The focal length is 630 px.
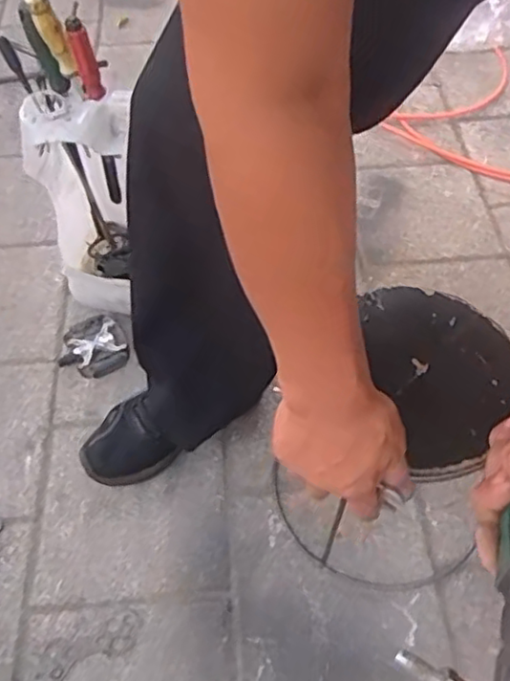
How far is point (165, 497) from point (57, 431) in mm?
192

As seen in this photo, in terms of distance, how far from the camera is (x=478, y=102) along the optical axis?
50.85 inches

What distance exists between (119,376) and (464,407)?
0.54 meters

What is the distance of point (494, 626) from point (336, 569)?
0.19 m

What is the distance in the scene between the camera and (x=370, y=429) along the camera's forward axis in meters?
0.47

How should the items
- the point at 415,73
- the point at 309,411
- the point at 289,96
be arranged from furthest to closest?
the point at 415,73, the point at 309,411, the point at 289,96

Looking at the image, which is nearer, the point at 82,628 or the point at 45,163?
the point at 82,628

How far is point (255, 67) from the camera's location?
0.942 ft

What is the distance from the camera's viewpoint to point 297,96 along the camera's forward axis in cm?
30.6

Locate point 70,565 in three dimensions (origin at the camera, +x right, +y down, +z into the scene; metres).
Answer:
(-0.232, 0.282, 0.796)

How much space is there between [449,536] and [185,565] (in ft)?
1.10

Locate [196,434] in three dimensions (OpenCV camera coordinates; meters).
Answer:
(-0.072, 0.115, 0.775)

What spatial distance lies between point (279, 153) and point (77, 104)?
0.58 meters

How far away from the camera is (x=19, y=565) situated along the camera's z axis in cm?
79.8

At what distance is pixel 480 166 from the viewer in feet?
3.94

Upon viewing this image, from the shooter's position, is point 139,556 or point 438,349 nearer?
point 438,349

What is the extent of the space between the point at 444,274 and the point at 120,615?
28.04 inches

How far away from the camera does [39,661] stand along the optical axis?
73.1cm

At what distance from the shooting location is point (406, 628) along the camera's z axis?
2.410 ft

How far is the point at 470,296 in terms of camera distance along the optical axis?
1.02 m

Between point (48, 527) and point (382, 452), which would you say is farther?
point (48, 527)

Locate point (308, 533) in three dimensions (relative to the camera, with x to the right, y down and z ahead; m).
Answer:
(0.068, 0.246, 0.805)

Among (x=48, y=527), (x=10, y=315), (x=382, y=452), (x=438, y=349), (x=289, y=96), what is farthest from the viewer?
(x=10, y=315)
